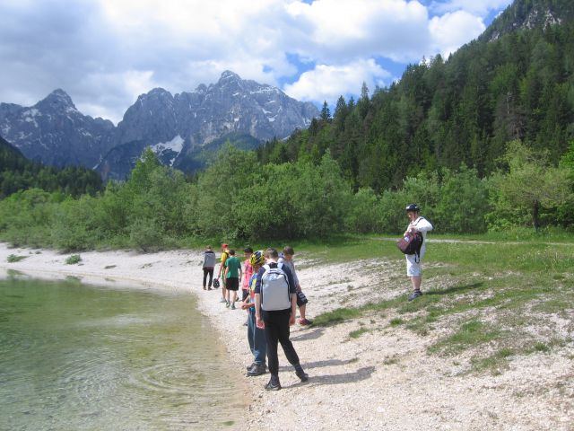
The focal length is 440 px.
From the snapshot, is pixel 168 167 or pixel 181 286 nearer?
pixel 181 286

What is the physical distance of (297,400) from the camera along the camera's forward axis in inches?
342

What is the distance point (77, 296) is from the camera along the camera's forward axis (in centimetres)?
2595

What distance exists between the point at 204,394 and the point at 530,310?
7599 mm

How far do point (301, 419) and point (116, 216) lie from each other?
188 feet

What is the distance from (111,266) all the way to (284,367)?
124 feet

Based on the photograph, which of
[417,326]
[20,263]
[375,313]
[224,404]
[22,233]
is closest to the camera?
[224,404]

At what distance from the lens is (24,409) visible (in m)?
8.95

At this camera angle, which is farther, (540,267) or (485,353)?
(540,267)

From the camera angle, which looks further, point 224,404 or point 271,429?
point 224,404

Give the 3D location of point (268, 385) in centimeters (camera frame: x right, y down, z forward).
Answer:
(-40, 368, 952)

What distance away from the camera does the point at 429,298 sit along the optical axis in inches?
523

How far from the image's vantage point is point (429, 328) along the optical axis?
35.8ft

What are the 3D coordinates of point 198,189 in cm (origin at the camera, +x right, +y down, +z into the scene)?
(-1111, -321, 5531)

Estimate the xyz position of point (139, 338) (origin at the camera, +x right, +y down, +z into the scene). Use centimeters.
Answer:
(-495, 414, 1477)

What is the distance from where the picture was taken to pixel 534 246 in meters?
19.4

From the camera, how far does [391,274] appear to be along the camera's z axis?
19.9m

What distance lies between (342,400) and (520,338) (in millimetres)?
3853

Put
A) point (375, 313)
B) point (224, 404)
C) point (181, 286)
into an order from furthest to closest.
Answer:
point (181, 286)
point (375, 313)
point (224, 404)

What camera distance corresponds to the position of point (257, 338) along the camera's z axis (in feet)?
35.9

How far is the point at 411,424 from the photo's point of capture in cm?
682

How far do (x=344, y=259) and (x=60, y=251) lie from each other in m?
42.9

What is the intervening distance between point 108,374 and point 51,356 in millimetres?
3002
